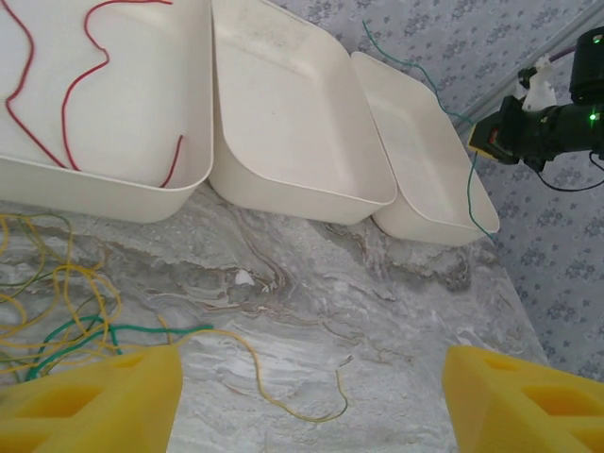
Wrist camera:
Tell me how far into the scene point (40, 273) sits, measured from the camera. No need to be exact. I'd estimate 0.29 metres.
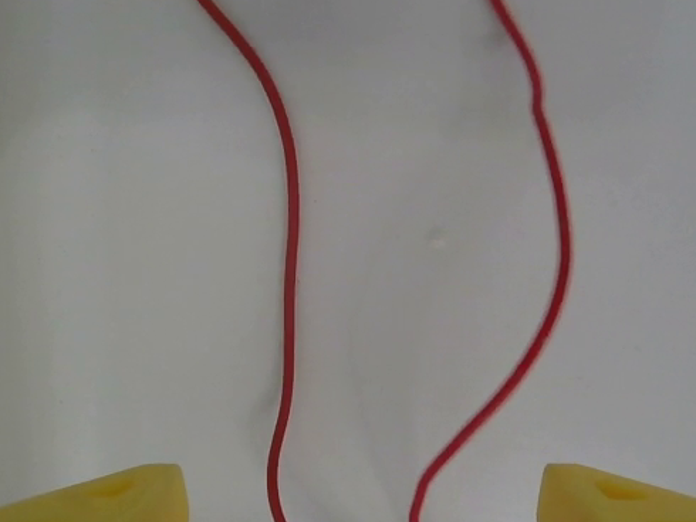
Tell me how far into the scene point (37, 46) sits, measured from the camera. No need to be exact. I'd estimate 0.15 metres.
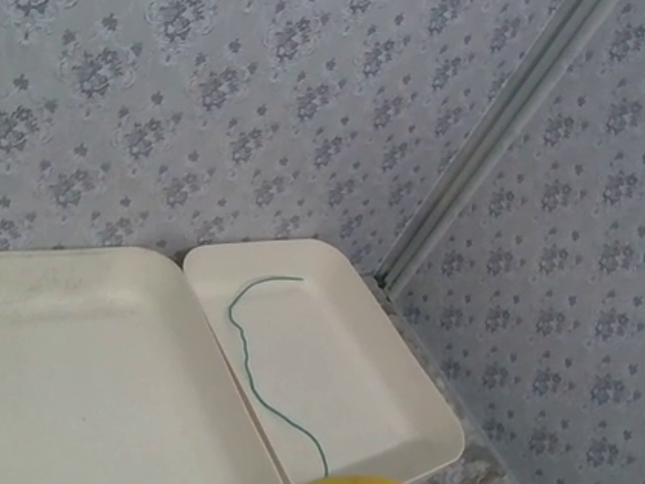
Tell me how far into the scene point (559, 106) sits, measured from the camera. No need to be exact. I'd estimate 0.80 metres.
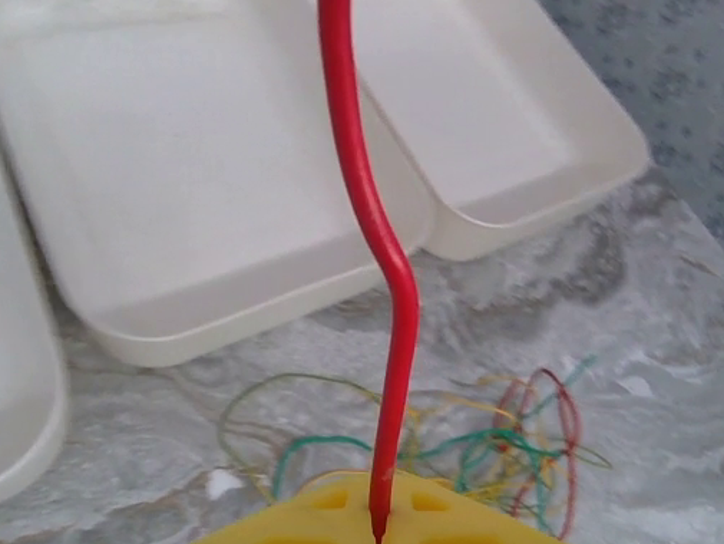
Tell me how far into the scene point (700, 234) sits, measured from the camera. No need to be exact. I'd estimate 0.62 metres.
